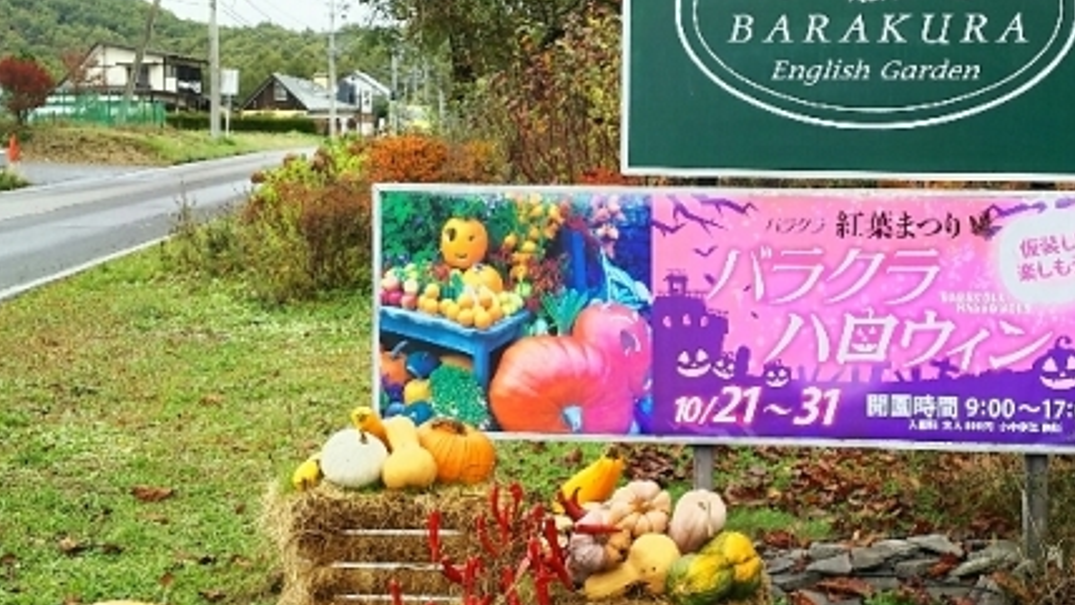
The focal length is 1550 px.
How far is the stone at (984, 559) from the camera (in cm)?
569.5
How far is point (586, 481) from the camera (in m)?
4.750
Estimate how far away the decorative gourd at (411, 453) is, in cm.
458.6
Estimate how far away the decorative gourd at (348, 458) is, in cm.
458.2
